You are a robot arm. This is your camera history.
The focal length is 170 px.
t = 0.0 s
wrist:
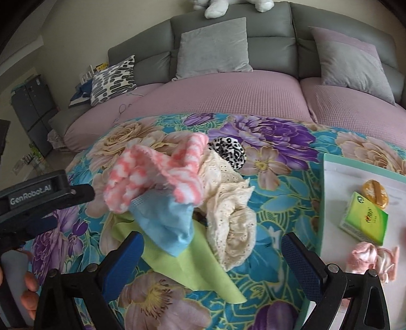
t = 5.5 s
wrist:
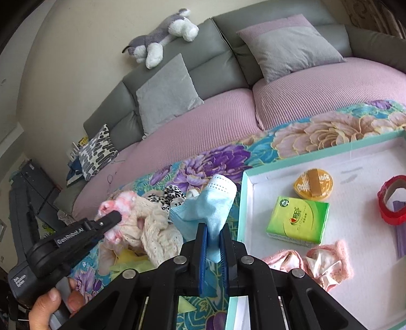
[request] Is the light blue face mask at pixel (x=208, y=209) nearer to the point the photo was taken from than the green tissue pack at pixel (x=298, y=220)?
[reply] Yes.
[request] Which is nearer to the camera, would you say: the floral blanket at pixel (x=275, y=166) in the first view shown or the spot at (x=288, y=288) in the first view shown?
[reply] The spot at (x=288, y=288) in the first view shown.
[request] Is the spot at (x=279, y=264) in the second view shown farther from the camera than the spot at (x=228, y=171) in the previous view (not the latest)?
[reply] No.
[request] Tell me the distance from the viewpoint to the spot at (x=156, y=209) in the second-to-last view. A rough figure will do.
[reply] ~142 millimeters.
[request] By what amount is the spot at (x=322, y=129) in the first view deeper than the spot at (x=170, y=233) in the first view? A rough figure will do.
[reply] ~145 millimeters.
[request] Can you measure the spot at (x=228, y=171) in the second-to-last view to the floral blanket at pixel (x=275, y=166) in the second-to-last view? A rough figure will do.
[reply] ~76 millimeters.
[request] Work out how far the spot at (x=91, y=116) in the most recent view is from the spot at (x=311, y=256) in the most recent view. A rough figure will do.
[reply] ~1862 millimeters.
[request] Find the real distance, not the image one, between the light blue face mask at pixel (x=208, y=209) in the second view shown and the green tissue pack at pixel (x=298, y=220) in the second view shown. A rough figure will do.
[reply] ~102 millimeters.
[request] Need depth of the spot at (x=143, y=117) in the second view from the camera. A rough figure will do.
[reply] ~923 millimeters.
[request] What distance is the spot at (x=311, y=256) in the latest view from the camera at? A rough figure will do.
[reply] ~112 millimeters.
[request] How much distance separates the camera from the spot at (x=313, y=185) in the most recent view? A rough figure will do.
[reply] ~168 millimeters.
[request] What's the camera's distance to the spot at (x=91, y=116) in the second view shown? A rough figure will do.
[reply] ~1366 millimeters.
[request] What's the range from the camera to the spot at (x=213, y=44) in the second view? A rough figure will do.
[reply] ~811 millimeters.
